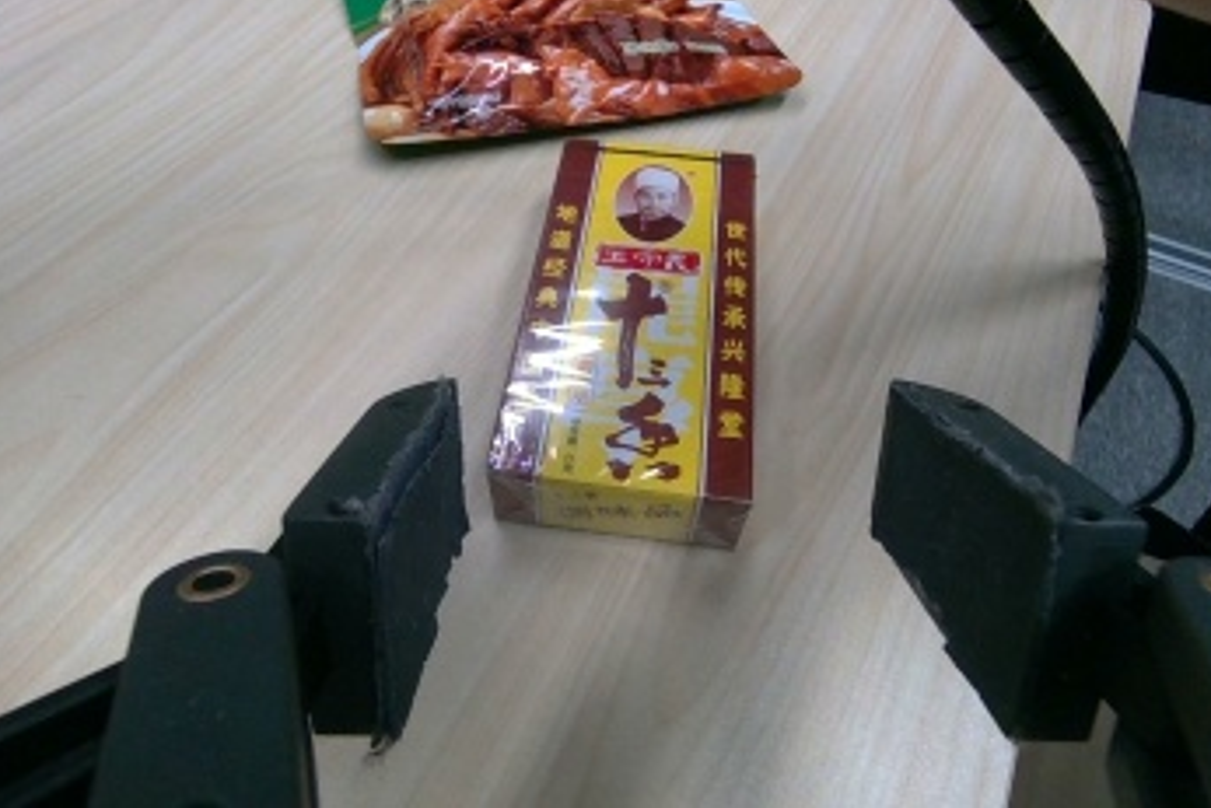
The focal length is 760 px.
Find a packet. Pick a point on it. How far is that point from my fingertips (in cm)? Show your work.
Where the fingertips would meet: pixel (670, 439), depth ≈ 11.4 cm
Packet: pixel (505, 50), depth ≈ 28.1 cm
Forward = object depth - fingertip depth = 28.1 - 11.4 = 16.7 cm
Right of the fingertips ≈ -4.7 cm
Down from the fingertips ≈ -13.3 cm
Distance = sqrt(forward^2 + right^2 + down^2) = sqrt(16.7^2 + (-4.7)^2 + (-13.3)^2) = 21.9 cm
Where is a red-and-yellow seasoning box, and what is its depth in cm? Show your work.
Location: (624, 442)
Edge pixels: (522, 327), (752, 353)
Apparent size = sqrt((752 - 522)^2 + (353 - 327)^2) = 231 px
Real size ≈ 5.6 cm
Distance = focal length * real size / apparent size = 760 * 5.6 / 231 = 18.4 cm
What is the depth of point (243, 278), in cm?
22.7
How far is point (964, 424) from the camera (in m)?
0.086
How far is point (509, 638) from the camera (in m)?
0.167
